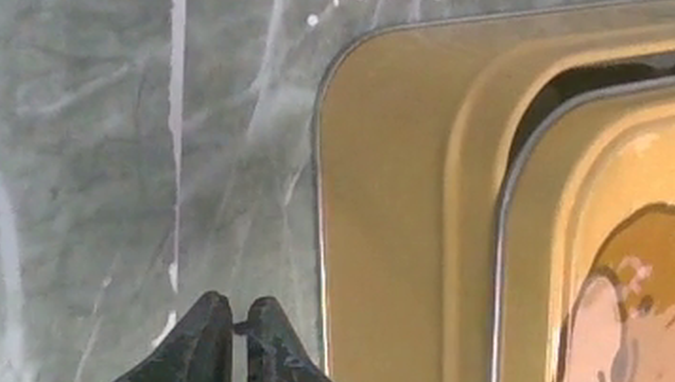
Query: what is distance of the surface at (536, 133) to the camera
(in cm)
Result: 13.7
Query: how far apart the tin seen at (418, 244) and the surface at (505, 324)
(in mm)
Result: 24
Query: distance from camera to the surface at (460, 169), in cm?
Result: 14.4
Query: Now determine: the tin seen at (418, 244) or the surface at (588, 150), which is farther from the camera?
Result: tin seen at (418, 244)
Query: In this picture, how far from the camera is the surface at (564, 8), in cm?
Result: 21.6
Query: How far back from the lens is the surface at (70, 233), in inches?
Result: 6.3
